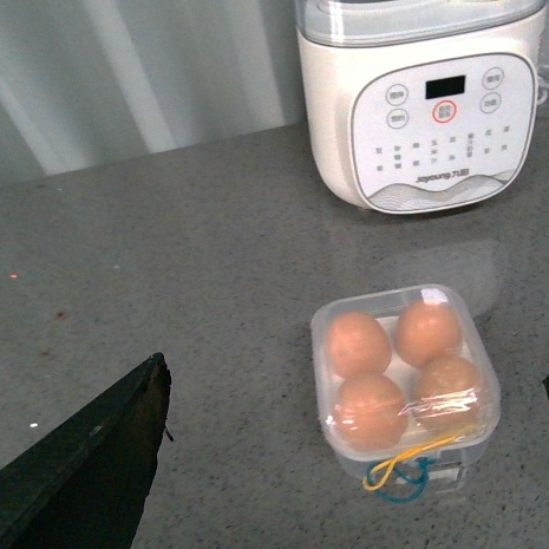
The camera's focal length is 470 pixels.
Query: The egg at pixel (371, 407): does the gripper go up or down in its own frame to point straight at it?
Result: down
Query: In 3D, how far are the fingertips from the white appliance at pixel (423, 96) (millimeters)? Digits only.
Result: 321
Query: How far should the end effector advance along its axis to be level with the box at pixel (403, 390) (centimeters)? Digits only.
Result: 12.3
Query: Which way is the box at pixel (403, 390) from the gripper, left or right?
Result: right
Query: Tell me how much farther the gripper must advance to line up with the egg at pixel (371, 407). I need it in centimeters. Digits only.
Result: 10.7
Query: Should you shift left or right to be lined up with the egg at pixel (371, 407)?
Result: right
